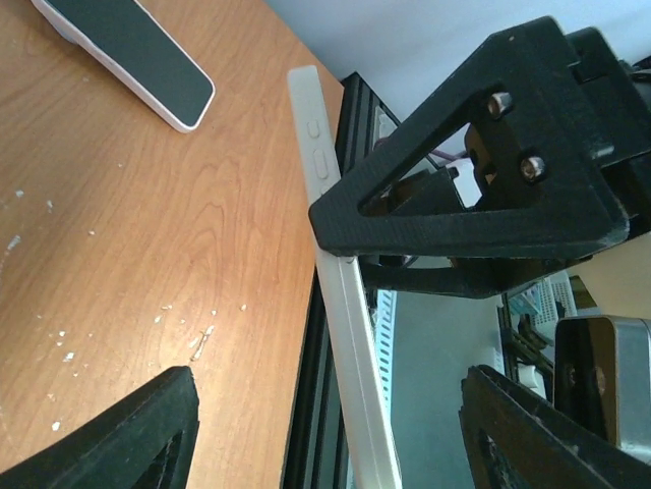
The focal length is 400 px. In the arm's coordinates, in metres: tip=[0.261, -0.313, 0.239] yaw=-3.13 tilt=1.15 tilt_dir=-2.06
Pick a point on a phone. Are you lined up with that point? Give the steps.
Phone: at (120, 35)
Spot straight below the gripper: (48, 429)
Gap right in the image ≈ -0.043 m (as if seen from straight overhead; perspective puts the point's pixel right of the landing spot)
Gap up in the image ≈ 0.297 m
Image right, in the arm's axes = (cos(yaw), sin(yaw)) = (cos(-3.13), sin(-3.13)) = (-1.000, -0.012)
Image up, in the arm's axes = (-sin(yaw), cos(yaw)) = (0.012, -1.000)
Move = gap right × image right + gap up × image up = -0.043 × (-1.000, -0.012) + 0.297 × (0.012, -1.000) = (0.047, -0.296) m
Target = tip + move = (0.261, -0.313) + (0.047, -0.296) = (0.308, -0.609) m
Distance to move = √(0.047² + (-0.296)²) = 0.300 m
Lined up (within 0.02 m)? 0.300 ≥ 0.02, so no
